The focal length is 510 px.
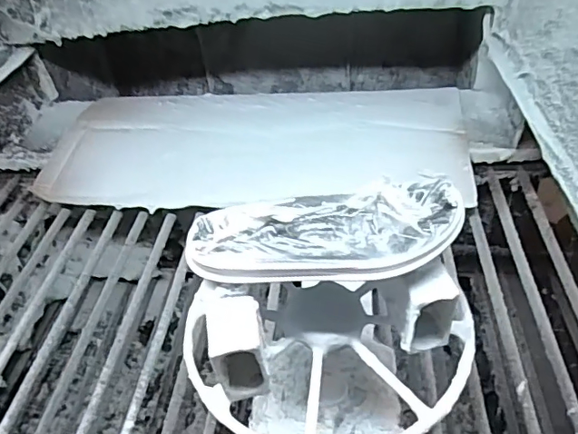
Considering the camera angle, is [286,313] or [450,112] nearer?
[286,313]

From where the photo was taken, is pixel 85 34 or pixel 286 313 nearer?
pixel 286 313

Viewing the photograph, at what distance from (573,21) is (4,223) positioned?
1276mm

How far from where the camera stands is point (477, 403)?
29.31 inches

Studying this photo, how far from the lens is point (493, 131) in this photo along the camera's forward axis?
120.4 cm

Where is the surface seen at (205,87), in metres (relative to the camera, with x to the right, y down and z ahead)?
(-0.317, -0.492, 1.936)

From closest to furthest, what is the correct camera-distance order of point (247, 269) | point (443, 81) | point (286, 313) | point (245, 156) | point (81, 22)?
point (247, 269), point (286, 313), point (245, 156), point (81, 22), point (443, 81)

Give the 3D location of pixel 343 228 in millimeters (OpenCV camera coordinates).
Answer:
(47, 10, 436)

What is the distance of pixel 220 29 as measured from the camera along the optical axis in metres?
1.750

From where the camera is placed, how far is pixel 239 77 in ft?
6.219

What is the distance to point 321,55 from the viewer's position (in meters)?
1.817

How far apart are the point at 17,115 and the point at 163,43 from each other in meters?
0.603

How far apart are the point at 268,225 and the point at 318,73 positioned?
1.524 metres

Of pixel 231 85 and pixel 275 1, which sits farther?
pixel 231 85

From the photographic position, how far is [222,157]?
1.172m

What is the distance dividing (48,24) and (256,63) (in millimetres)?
726

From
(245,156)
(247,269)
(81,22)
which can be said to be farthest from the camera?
(81,22)

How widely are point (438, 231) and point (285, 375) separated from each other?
1.171 feet

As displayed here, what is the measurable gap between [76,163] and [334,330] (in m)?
1.005

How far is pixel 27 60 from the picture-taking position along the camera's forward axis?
1444mm

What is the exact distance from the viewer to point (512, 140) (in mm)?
1155

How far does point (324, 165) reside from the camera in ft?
3.633

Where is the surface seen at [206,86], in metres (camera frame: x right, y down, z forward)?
(-0.314, -0.495, 1.936)
